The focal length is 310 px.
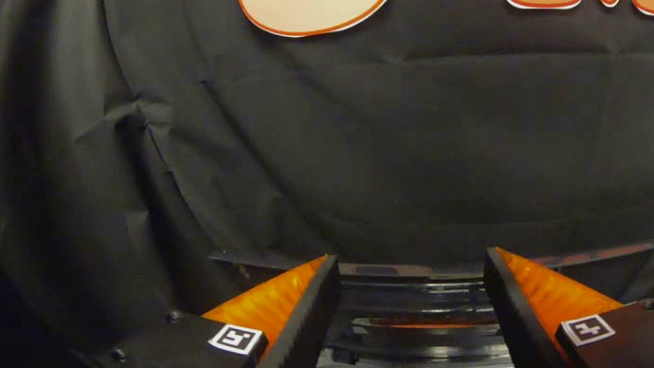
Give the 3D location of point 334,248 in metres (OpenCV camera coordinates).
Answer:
(0.012, 0.185, 0.773)

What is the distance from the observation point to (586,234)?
496 millimetres

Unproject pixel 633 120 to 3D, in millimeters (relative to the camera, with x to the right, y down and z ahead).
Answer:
(493, -97, 312)

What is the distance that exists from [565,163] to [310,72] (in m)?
0.472

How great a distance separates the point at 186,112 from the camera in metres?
0.601

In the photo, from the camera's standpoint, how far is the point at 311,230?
75.8 centimetres

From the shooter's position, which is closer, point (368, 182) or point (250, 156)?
point (368, 182)

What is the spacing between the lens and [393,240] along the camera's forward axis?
0.674 meters

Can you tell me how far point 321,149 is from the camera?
1.890ft

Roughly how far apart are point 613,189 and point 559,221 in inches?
5.39

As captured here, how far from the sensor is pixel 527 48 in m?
0.322

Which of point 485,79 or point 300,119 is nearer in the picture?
point 485,79

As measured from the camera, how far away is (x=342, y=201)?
64.8 cm

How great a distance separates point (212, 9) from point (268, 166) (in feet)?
1.252

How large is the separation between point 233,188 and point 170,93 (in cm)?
28.9

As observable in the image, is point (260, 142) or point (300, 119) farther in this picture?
point (260, 142)

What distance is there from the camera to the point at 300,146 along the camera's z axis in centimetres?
59.1
